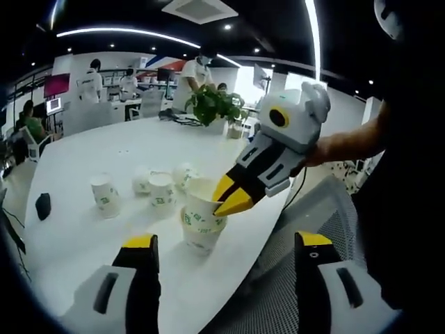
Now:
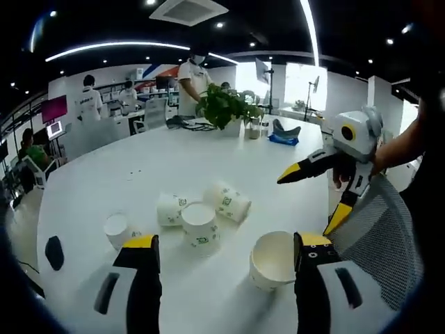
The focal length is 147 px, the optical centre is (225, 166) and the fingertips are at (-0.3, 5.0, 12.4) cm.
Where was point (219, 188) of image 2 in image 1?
[185, 169]
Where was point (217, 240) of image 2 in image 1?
[173, 205]
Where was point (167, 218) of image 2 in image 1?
[139, 185]
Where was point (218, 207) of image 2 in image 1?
[181, 182]
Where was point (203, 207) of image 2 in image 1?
[166, 176]
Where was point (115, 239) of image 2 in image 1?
[97, 189]
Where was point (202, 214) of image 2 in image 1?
[163, 180]
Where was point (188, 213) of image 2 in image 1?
[154, 178]
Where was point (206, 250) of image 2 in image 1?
[162, 210]
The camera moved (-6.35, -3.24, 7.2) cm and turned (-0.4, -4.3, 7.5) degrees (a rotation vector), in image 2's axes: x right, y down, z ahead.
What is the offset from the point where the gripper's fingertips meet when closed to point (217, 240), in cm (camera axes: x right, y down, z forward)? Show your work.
In image 1: (173, 205)
Lens distortion: too large to triangulate
Estimated depth ≈ 23.1 cm
Right of the camera ≈ -1.3 cm
Down from the camera ≈ 12.8 cm
Offset = (right, down, depth) − fingertips = (-1.3, 12.8, 23.1) − (-0.3, 5.0, 12.4) = (-1.0, 7.8, 10.7) cm
Would the fingertips close on that exact spot? no
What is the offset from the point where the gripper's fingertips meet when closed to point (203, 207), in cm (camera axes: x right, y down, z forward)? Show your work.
In image 1: (166, 176)
Lens distortion: small
With the camera's turn undone = (166, 176) rotated by (0.4, 4.3, -7.5) degrees = (180, 181)
Parallax in y = 181 − 207 = -26 px
Pixels from centre = 181 − 166 = 15 px
Depth = (focal length × move down − pixels from centre × move ahead) ÷ parallax = (147 × (-3.24) − 15 × 7.2) ÷ (-26) = (-476.28 − 108) ÷ (-26) = -584.28 ÷ (-26) = 22.5 cm
Right of the camera ≈ -3.5 cm
Down from the camera ≈ 6.6 cm
Offset = (right, down, depth) − fingertips = (-3.5, 6.6, 22.5) − (-0.3, 5.0, 12.4) = (-3.2, 1.6, 10.1) cm
Would the fingertips close on that exact spot? no
